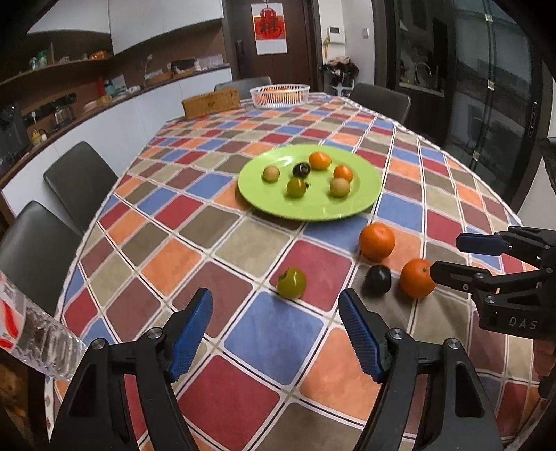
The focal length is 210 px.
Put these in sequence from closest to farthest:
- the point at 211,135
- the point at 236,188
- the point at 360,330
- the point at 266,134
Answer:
1. the point at 360,330
2. the point at 236,188
3. the point at 266,134
4. the point at 211,135

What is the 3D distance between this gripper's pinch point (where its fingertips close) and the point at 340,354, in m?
0.09

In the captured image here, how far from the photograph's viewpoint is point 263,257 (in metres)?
0.23

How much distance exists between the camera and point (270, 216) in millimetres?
280

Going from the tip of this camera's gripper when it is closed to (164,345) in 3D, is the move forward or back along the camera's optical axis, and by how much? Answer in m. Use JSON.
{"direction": "back", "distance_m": 0.062}

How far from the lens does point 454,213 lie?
255 millimetres

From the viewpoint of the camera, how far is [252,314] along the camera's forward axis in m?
0.19

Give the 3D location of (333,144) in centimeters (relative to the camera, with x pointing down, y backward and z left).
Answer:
(-20.3, -43.3, -12.9)

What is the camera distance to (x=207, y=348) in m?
0.17

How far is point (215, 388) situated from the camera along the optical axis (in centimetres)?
14.0

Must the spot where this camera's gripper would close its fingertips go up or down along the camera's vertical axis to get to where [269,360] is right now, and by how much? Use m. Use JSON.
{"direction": "down", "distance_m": 0.069}

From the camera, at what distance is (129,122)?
4.007ft

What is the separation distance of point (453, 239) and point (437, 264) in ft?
0.51

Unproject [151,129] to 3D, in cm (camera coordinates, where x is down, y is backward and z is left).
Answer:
(-98.1, -155.8, 114.9)

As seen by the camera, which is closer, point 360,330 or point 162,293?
point 360,330

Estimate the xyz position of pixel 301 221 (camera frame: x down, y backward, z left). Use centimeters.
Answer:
(-1.9, -26.9, -3.2)

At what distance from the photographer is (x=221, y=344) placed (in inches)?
6.63

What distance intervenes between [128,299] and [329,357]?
0.23 metres

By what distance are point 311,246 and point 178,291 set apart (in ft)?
0.51

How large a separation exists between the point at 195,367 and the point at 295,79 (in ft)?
8.54

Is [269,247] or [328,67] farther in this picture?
[328,67]

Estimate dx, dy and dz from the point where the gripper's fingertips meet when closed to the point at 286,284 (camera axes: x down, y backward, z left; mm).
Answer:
(8, -53, -9)

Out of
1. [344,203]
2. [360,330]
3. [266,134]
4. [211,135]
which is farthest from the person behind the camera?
[211,135]

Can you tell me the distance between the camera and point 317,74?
1805 millimetres

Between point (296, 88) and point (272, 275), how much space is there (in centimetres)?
96.4

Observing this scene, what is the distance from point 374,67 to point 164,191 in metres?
2.05

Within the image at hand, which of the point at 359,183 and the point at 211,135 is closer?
the point at 359,183
